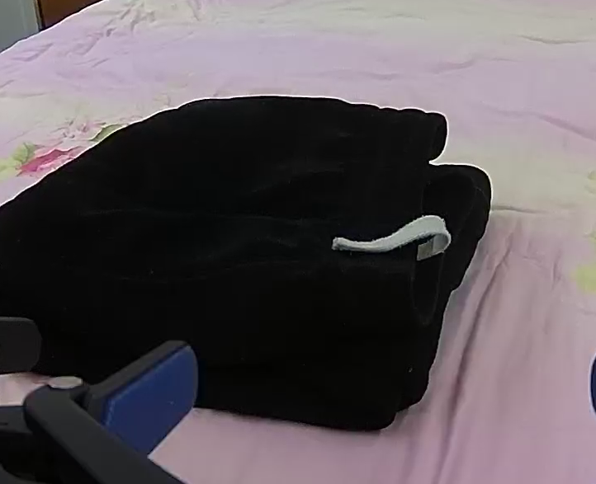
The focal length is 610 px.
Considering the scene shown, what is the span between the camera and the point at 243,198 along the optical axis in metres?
0.42

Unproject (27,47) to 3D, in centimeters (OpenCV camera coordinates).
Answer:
(-47.1, -31.8, 94.2)

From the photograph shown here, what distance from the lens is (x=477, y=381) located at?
33.6cm

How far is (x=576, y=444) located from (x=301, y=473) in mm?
145

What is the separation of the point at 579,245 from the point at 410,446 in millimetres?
220

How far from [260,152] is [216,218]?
0.289 ft

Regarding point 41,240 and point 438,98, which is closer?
point 41,240

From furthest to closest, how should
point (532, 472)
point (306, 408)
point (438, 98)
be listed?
point (438, 98) > point (306, 408) > point (532, 472)

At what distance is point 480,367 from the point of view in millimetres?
345

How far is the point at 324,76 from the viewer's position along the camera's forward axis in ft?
2.45

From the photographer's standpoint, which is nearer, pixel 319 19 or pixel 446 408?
pixel 446 408

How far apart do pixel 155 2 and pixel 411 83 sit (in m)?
0.63

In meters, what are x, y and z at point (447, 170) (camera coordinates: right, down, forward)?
(0.104, -0.050, 0.420)

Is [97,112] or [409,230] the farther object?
[97,112]

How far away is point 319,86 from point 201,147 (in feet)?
0.97

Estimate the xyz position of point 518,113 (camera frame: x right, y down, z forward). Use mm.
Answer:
(234, -138, 619)

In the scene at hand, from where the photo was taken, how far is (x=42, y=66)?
872 millimetres

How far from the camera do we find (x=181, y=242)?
1.224 feet

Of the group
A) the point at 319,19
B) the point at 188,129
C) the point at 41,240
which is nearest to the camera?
the point at 41,240

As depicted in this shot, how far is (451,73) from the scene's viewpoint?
2.368 feet

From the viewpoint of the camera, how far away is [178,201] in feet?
1.40

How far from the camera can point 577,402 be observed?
1.021 ft

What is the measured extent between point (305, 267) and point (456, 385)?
0.11 metres
